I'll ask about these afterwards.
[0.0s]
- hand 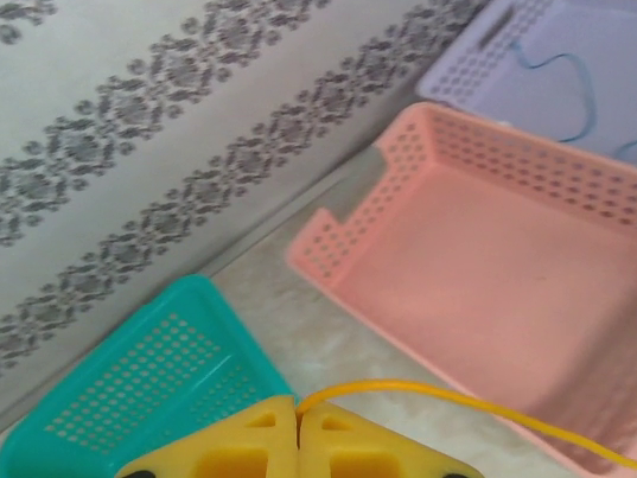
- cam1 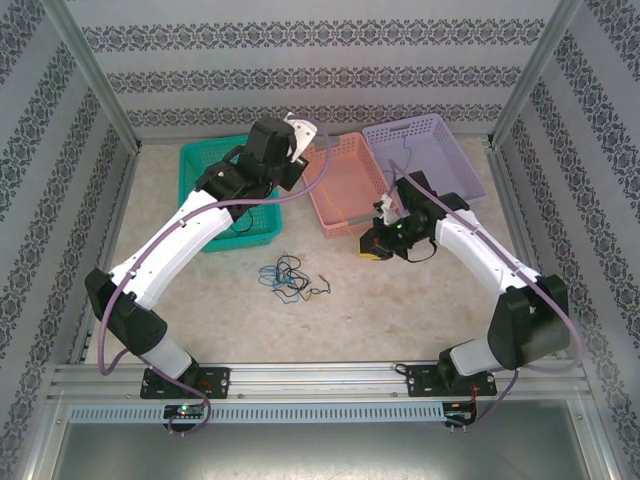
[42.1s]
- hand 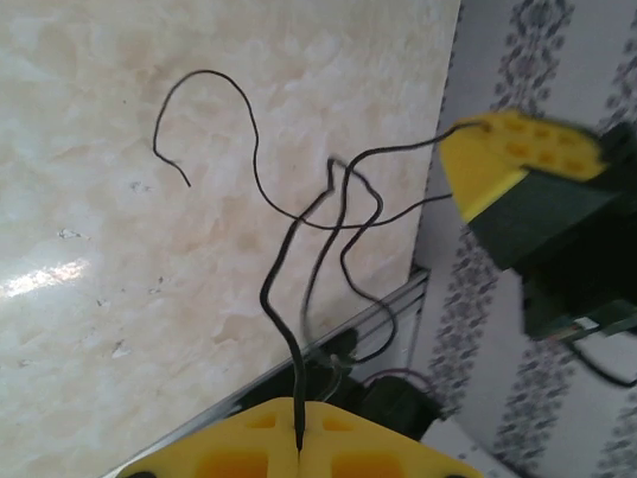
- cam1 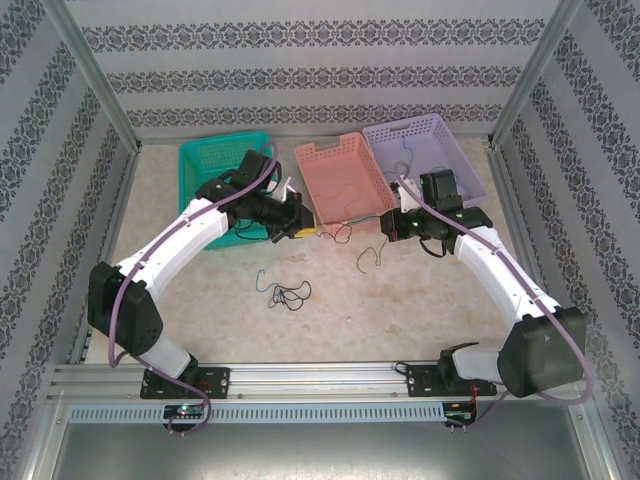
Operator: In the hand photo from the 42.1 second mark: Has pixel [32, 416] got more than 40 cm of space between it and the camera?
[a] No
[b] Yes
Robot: a
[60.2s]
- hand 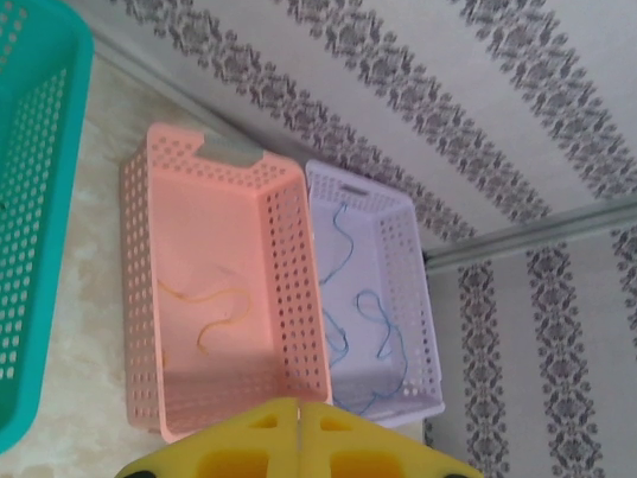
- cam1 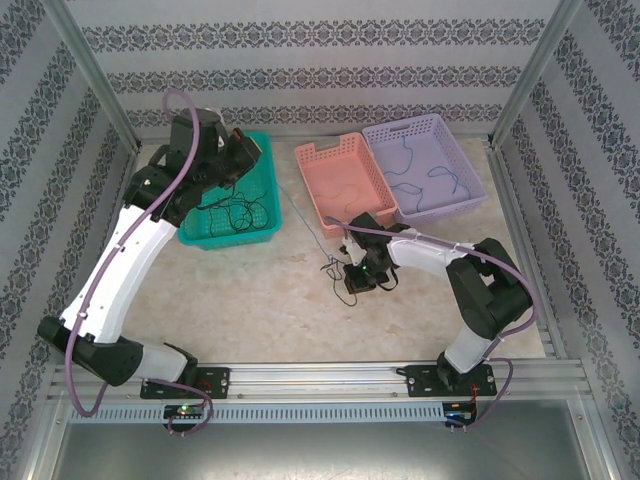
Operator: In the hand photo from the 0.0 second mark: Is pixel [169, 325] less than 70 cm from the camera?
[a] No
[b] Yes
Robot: b
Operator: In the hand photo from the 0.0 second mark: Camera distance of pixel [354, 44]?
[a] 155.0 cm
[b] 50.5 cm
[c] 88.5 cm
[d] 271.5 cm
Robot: b
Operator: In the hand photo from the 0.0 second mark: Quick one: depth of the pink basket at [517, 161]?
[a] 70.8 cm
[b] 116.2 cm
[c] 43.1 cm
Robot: c
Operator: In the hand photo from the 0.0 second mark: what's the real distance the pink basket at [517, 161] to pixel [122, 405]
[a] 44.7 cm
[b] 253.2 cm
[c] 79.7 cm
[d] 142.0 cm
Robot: a
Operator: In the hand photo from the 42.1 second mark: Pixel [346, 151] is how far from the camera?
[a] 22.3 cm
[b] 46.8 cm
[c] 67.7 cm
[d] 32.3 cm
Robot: b
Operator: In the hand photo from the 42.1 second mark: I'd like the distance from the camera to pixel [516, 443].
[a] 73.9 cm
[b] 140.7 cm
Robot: a
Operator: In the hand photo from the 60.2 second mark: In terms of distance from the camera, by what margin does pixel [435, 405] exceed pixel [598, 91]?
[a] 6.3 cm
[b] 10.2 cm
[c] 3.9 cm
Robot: b
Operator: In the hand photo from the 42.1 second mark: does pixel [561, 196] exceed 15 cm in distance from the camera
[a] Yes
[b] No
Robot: a
